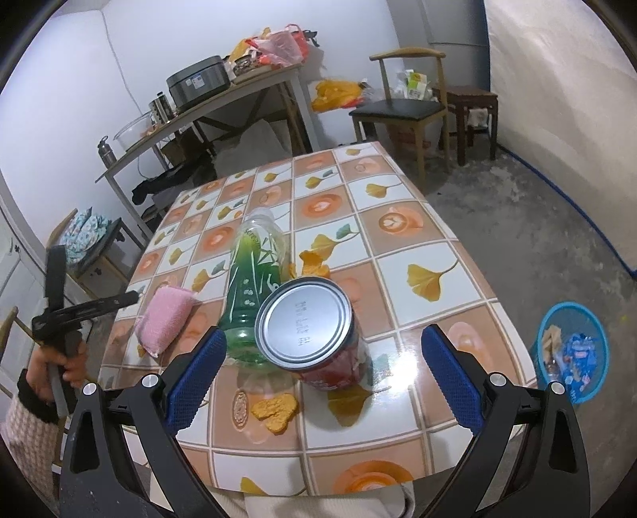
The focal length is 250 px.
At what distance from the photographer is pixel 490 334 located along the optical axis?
177 millimetres

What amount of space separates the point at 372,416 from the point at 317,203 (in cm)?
31.8

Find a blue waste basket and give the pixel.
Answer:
(573, 355)

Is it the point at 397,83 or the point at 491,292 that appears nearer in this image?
the point at 491,292

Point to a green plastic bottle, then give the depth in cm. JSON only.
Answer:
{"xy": [251, 291], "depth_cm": 20.9}

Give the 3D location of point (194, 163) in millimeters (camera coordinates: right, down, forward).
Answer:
(-754, -572, 1188)

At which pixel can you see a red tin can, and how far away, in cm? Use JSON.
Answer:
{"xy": [315, 339], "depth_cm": 13.4}

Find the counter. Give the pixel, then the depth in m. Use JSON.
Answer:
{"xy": [418, 247], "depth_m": 0.269}

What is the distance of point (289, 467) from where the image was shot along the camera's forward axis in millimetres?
149

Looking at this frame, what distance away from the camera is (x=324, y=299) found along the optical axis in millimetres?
150

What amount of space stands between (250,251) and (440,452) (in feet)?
0.85

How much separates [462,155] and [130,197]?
83.09 inches

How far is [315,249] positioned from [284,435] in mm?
221

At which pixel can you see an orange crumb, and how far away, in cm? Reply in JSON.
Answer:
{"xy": [275, 411], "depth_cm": 18.6}

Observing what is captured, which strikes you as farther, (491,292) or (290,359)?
(491,292)

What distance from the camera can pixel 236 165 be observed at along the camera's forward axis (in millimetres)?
1287

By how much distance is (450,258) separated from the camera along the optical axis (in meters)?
0.25

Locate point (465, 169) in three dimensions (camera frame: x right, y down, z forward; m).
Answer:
(0.792, -0.527, 1.154)

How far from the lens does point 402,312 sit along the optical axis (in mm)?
221

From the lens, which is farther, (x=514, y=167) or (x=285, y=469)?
(x=514, y=167)

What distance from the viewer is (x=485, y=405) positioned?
0.06 metres

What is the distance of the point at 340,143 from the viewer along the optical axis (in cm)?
161.9
